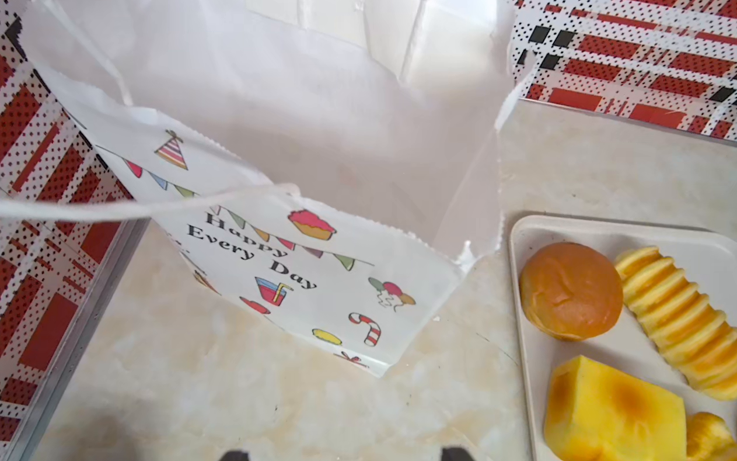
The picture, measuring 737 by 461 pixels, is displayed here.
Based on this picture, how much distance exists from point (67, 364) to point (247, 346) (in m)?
0.196

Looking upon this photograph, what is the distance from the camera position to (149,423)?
1.069 ft

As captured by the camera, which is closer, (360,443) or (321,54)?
(321,54)

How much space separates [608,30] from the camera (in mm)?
502

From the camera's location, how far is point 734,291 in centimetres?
45.4

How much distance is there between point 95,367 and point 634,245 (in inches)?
22.63

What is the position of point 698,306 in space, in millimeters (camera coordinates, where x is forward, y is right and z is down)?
(391, 309, 68)

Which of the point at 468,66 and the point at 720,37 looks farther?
the point at 720,37

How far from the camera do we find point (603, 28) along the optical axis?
501mm

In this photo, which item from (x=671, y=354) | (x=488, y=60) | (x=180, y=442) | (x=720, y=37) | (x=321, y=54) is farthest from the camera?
(x=720, y=37)

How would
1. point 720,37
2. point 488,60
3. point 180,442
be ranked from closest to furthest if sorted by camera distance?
1. point 488,60
2. point 180,442
3. point 720,37

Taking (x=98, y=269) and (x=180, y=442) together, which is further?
(x=98, y=269)

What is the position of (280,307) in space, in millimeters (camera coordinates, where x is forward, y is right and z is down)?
(276, -64, 52)

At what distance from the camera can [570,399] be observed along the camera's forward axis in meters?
0.335

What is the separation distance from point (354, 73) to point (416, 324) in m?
0.160

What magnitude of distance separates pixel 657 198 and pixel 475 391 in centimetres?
33.3

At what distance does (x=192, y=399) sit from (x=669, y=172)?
605 mm

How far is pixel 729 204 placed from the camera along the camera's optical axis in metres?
0.511

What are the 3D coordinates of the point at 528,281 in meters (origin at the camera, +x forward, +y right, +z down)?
(0.403, 0.158, 0.049)

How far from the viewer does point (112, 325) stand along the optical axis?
35.9 cm

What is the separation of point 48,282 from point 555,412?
1.590ft

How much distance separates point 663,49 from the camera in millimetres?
514

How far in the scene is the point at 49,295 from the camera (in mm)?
362
